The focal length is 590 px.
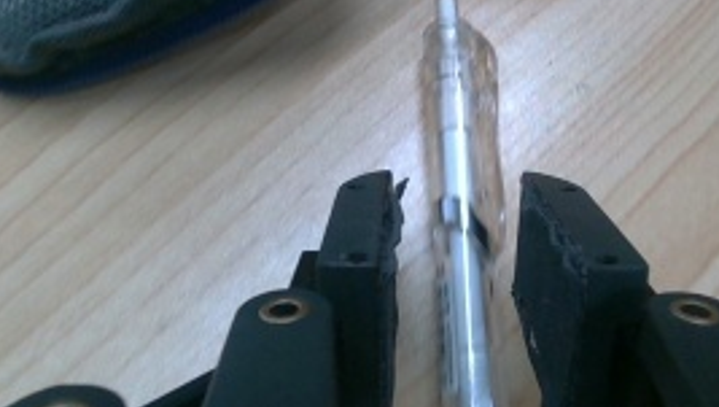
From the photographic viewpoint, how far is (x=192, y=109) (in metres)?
0.134

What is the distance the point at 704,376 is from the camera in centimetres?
5.7

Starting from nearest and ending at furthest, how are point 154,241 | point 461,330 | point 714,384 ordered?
point 714,384
point 461,330
point 154,241

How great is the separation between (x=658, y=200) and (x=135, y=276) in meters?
0.109

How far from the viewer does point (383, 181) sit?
0.098 m

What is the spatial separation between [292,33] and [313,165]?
35 millimetres

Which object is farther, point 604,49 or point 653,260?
point 604,49

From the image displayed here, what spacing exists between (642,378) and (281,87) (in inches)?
3.82

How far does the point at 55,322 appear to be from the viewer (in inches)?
4.56

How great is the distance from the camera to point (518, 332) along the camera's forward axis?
102mm

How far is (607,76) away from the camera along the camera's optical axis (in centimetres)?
13.4

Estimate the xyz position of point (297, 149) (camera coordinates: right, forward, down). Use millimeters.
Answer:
(-13, 129, -11)

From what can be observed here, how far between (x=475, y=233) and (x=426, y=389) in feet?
0.101

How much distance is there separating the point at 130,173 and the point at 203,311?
1.36 inches

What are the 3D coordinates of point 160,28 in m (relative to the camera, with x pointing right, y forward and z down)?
(-0.040, 0.125, -0.035)

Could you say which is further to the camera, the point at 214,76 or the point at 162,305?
the point at 214,76

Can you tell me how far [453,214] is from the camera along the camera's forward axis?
0.105 meters

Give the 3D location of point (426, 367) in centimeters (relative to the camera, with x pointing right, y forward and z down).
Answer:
(1.3, 10.9, 3.1)

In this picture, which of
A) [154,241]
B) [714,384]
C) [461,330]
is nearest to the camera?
[714,384]

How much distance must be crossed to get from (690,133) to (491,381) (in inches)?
2.99

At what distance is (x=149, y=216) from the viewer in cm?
12.4

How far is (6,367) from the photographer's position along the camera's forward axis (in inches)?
4.44
